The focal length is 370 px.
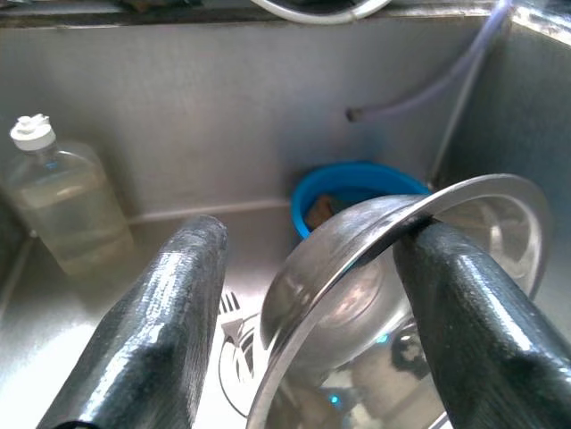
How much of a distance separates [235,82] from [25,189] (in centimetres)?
20.5

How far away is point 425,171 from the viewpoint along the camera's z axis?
45.3 cm

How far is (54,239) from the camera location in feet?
1.093

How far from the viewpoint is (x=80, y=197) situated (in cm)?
31.7

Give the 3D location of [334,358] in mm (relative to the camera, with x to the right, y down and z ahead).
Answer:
(22, 69, 168)

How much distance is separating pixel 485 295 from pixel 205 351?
2.30 inches

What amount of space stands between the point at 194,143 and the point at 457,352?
0.345m

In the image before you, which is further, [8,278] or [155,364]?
[8,278]

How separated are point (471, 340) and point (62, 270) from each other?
0.408m

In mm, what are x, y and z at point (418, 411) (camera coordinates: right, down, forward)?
(61, 92, 163)

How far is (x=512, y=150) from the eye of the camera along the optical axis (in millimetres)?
344

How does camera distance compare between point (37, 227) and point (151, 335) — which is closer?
point (151, 335)

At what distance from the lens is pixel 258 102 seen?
0.356 meters

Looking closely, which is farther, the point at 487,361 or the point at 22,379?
the point at 22,379

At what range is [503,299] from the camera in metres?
0.062

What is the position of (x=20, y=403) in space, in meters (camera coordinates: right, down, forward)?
(-0.210, 0.150, 0.279)

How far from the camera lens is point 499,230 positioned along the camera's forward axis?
142mm

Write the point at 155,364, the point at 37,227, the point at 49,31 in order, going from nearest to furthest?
1. the point at 155,364
2. the point at 49,31
3. the point at 37,227

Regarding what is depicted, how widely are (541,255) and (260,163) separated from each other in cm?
30.2

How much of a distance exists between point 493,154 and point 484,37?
4.51 inches

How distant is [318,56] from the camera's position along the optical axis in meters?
0.337

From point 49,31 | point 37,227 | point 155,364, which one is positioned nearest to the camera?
point 155,364

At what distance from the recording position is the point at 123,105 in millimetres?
332
